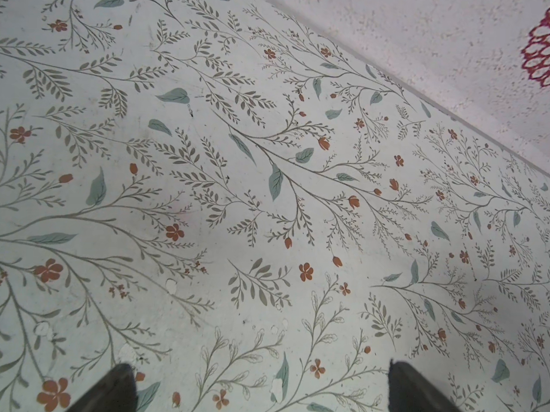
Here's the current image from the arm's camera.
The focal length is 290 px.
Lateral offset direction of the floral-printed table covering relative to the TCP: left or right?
Left.
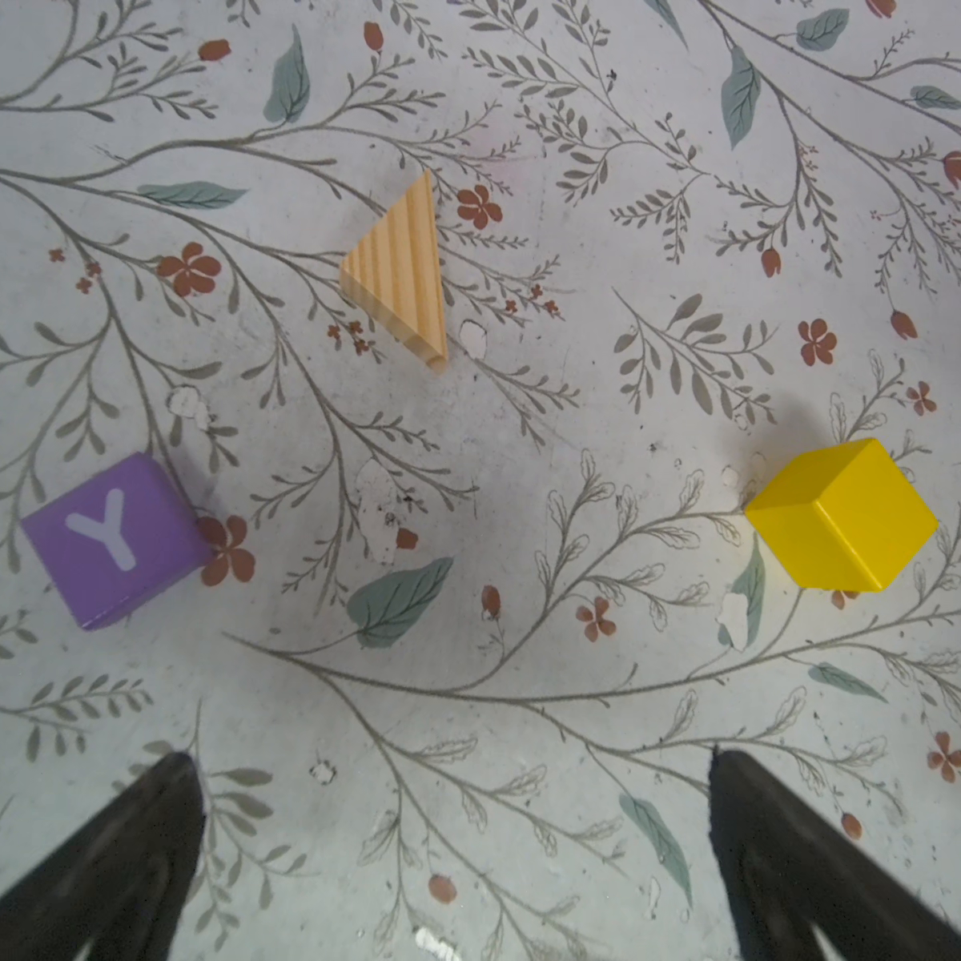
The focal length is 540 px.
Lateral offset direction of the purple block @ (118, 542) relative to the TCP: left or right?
Left.
